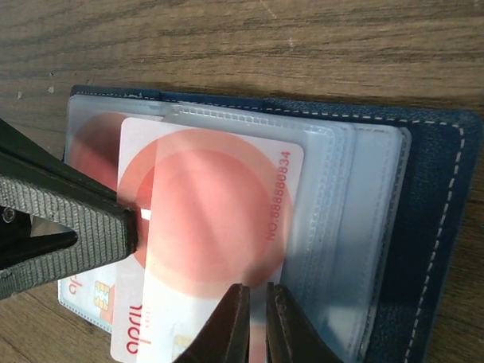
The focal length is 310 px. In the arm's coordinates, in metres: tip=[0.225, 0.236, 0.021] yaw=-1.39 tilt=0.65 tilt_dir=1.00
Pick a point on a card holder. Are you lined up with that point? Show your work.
Card holder: pixel (446, 239)
Where the gripper would land if lowered straight down: (258, 303)
Offset right in the picture ≈ 0.050 m
Offset up in the picture ≈ 0.023 m
Picture right, in the arm's axes = (cos(yaw), sin(yaw)) = (cos(-1.39), sin(-1.39)) = (0.180, -0.984)
Picture up, in the arm's axes = (-sin(yaw), cos(yaw)) = (0.984, 0.180)
Move = offset right × picture right + offset up × picture up = 0.050 × (0.180, -0.984) + 0.023 × (0.984, 0.180) = (0.032, -0.045) m
New position = tip + move = (0.225, 0.236) + (0.032, -0.045) = (0.257, 0.191) m
Length of the move = √(0.032² + (-0.045)²) = 0.055 m
Lined up (within 0.02 m)? 0.055 ≥ 0.02, so no
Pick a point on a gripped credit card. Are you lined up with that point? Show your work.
Gripped credit card: pixel (207, 215)
Where the gripper would land if lowered straight down: (258, 303)
Offset right in the picture ≈ -0.013 m
Offset up in the picture ≈ 0.027 m
Picture right, in the arm's axes = (cos(yaw), sin(yaw)) = (cos(-1.39), sin(-1.39)) = (0.180, -0.984)
Picture up, in the arm's axes = (-sin(yaw), cos(yaw)) = (0.984, 0.180)
Move = offset right × picture right + offset up × picture up = -0.013 × (0.180, -0.984) + 0.027 × (0.984, 0.180) = (0.024, 0.018) m
New position = tip + move = (0.225, 0.236) + (0.024, 0.018) = (0.249, 0.254) m
Length of the move = √(0.024² + 0.018²) = 0.030 m
Lined up (within 0.02 m)? 0.030 ≥ 0.02, so no
